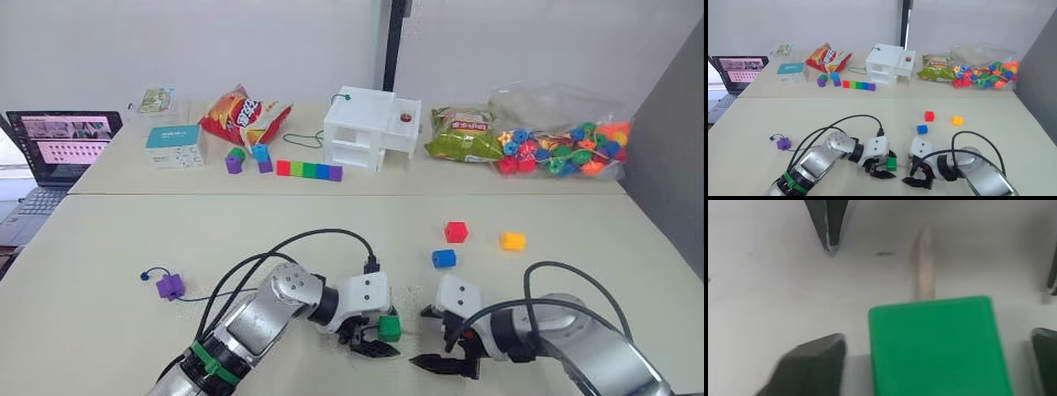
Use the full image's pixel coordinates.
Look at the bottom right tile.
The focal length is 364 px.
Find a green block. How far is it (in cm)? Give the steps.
Location: (939, 364)
Opposite edges: (875, 381), (1005, 366)
Apparent size = sqrt((1005 - 875)**2 + (381 - 366)**2) = 131 px
Real size ~ 2.9 cm
Distance from the camera = focal length * real size / apparent size = 364 * 2.9 / 131 = 8.1 cm
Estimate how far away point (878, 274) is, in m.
0.120
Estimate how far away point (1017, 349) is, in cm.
10.5
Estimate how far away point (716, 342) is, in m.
0.110
